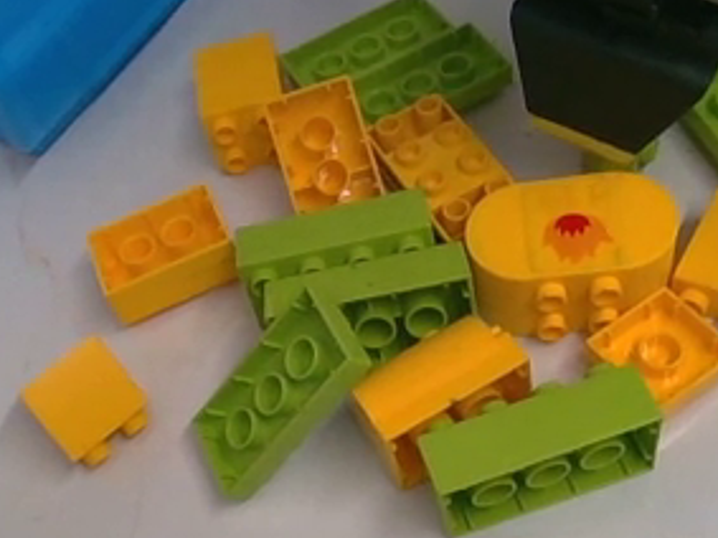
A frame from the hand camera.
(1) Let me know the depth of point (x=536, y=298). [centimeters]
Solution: About 30.6 centimeters.
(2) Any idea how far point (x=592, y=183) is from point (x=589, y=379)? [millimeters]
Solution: Just about 70 millimeters.
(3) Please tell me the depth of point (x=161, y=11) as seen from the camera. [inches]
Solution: Roughly 17.2 inches.
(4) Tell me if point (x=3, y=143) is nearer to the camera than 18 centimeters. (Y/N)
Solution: N
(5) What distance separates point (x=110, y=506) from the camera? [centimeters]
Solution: That's 31.2 centimeters.
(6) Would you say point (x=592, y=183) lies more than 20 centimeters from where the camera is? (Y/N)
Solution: Y
